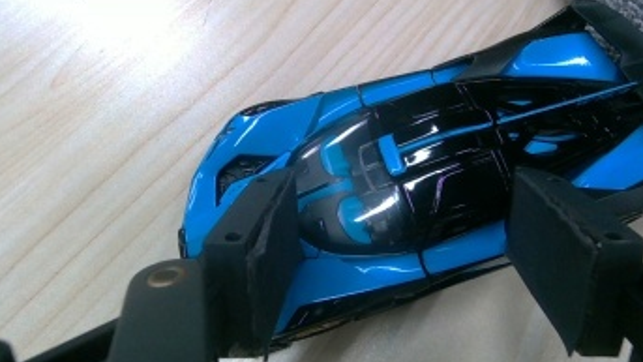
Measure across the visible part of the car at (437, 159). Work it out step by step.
True size ≈ 5.6 cm
Endpoints: (408, 74), (478, 274)
Size in pixels = sqrt((478 - 408)^2 + (274 - 74)^2) = 212 px
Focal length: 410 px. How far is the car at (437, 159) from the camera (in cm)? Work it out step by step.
Distance = focal length * true size / size in pixels = 410 * 5.6 / 212 = 10.8 cm
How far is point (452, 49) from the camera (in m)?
0.164
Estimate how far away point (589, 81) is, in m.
0.121
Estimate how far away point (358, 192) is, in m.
0.093
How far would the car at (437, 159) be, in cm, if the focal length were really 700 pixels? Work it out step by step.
Distance = focal length * true size / size in pixels = 700 * 5.6 / 212 = 18.5 cm
